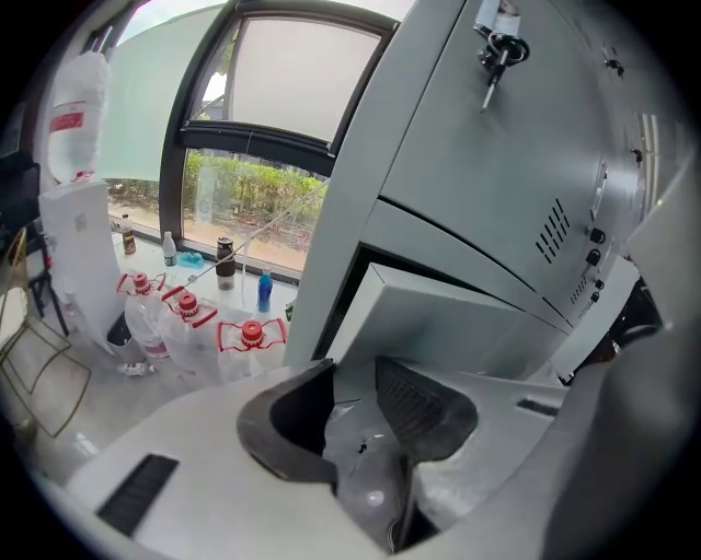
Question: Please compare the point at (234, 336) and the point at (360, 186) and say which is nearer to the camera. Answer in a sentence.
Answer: The point at (360, 186) is nearer the lens.

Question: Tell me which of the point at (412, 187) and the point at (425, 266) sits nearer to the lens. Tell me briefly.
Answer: Closer: the point at (412, 187)

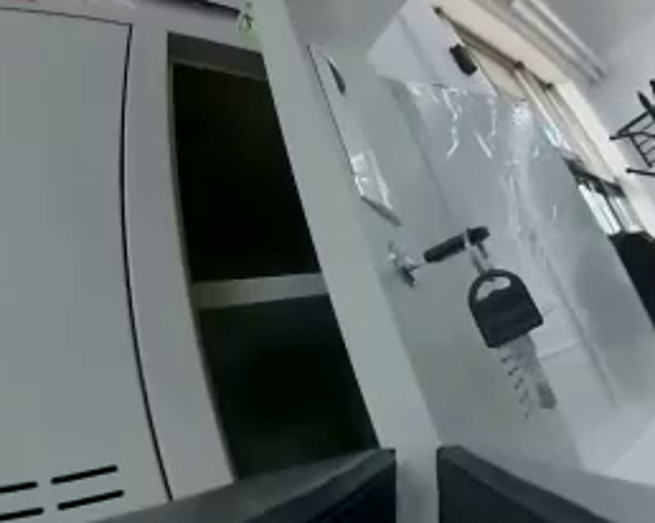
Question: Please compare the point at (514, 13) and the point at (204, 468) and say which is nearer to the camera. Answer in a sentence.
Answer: The point at (204, 468) is nearer the lens.

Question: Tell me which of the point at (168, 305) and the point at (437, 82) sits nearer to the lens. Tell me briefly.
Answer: Closer: the point at (168, 305)

